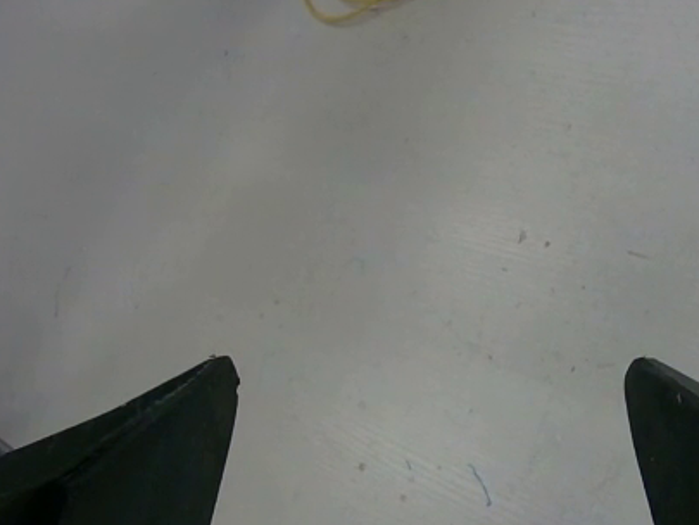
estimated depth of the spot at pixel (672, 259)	315 millimetres
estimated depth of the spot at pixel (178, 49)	565 millimetres
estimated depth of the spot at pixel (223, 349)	471 millimetres
